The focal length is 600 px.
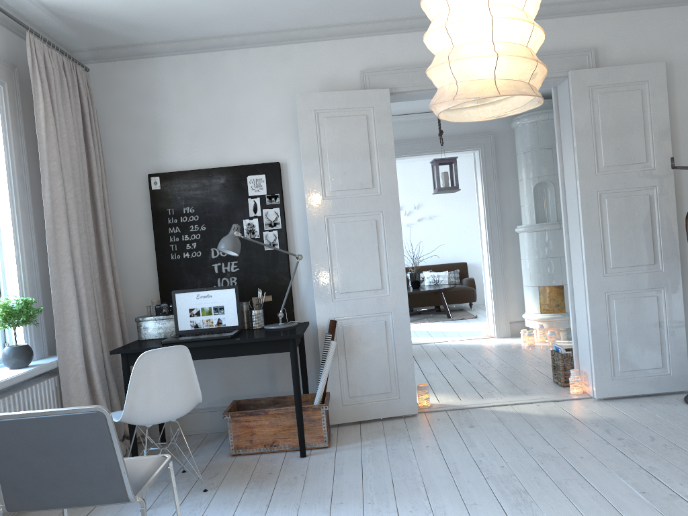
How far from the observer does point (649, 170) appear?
4196 millimetres

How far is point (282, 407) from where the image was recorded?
4055 millimetres

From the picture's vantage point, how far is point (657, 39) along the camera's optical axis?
4.25 metres

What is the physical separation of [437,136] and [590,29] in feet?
10.2

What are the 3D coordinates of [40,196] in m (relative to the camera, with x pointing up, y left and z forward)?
(0.46, 1.94, 3.80)

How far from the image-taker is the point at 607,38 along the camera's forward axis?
4.25 meters

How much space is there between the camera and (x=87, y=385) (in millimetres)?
3612

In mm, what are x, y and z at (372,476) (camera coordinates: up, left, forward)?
(-1122, -155, 3229)

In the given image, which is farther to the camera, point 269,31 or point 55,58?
point 269,31

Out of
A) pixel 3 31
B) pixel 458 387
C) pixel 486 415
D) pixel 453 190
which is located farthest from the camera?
pixel 453 190

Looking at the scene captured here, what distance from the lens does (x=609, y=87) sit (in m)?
4.18

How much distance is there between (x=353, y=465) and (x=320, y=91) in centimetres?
257

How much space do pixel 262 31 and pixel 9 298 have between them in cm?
240

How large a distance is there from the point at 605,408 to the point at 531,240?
3079 millimetres

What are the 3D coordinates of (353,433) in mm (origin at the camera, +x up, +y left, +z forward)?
(-1111, -61, 4033)

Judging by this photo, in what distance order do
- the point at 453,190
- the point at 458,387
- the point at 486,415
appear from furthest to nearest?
the point at 453,190
the point at 458,387
the point at 486,415

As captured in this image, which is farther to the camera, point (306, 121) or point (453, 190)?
point (453, 190)

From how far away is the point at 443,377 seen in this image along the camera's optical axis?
544 cm

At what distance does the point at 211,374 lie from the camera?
4366 mm

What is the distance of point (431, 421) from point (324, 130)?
2.16 meters

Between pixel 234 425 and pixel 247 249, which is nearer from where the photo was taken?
pixel 234 425

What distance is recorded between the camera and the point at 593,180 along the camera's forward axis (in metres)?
4.20

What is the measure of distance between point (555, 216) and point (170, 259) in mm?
4442
